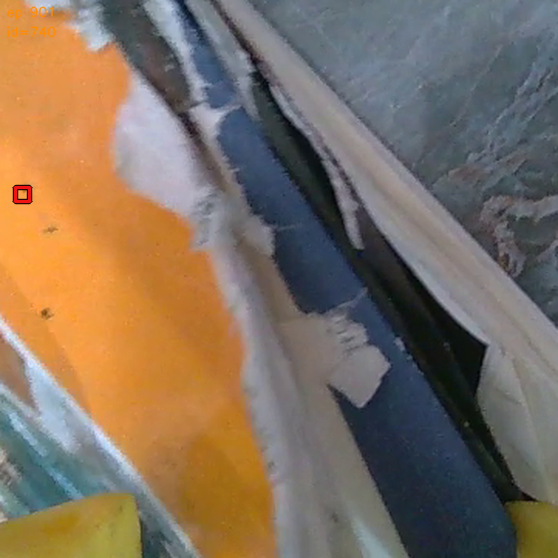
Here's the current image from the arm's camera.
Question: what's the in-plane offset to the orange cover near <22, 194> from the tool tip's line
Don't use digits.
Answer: left forty-seven millimetres / up forty-six millimetres

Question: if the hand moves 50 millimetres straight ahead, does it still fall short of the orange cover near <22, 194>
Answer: no

